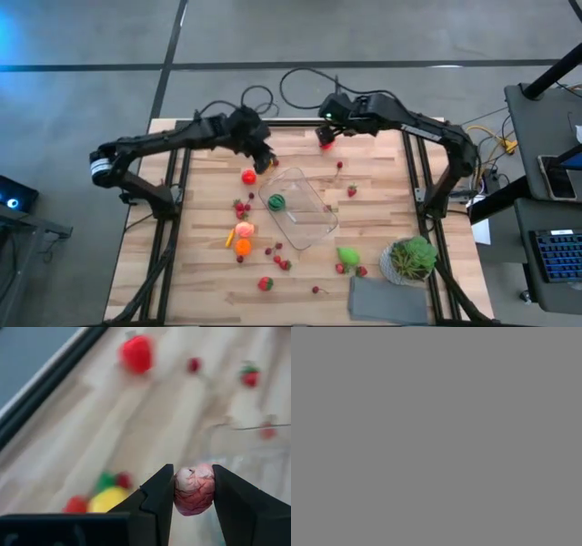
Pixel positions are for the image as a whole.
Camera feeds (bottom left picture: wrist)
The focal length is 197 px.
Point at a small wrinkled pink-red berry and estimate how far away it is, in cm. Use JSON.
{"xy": [194, 488], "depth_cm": 8.8}
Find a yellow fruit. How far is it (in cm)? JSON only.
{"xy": [108, 501], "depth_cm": 23.3}
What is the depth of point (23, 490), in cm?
25.5
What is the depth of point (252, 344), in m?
0.430
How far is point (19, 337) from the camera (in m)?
1.228
